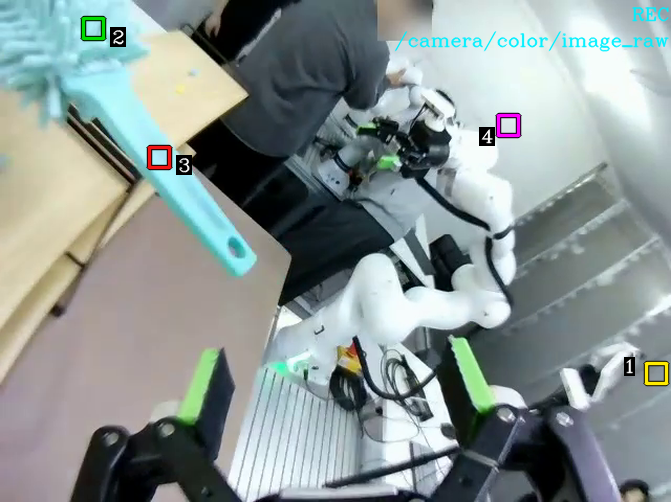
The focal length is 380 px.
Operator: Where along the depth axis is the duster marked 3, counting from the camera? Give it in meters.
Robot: Approximately 0.20 m
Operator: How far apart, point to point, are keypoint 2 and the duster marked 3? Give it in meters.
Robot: Approximately 0.09 m
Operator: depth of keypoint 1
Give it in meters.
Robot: Approximately 1.88 m
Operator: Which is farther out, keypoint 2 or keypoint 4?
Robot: Keypoint 4
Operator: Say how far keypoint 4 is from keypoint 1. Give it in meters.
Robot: Approximately 2.53 m
